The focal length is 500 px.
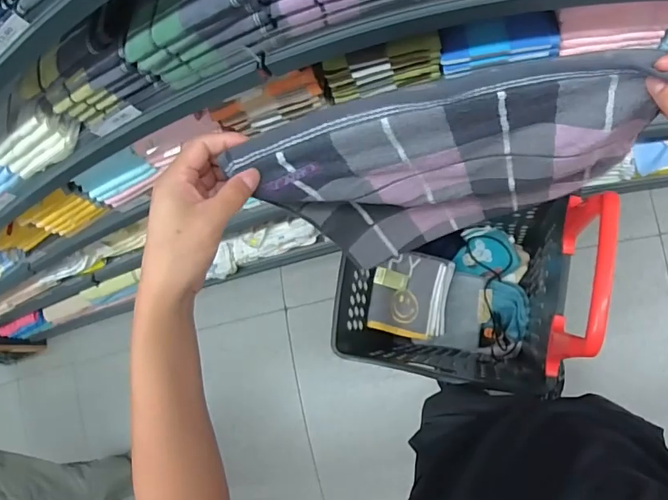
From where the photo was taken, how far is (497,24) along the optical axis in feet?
2.35

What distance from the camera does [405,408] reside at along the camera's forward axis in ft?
4.99

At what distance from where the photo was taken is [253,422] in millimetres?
1828

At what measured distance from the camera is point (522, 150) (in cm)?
41.5

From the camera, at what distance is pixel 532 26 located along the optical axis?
0.70 meters

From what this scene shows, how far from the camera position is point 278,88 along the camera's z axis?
2.697 feet

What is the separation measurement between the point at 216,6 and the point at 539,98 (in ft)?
1.36

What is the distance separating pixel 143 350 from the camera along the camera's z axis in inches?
13.79

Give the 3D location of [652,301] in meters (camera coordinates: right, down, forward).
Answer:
(0.979, 0.144, 1.306)

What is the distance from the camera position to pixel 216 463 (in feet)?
1.28

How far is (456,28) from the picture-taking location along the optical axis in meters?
0.73

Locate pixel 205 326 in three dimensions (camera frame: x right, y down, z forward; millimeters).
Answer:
(-546, 287, 1995)

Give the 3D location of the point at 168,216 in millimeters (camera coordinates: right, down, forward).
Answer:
(-123, -27, 351)
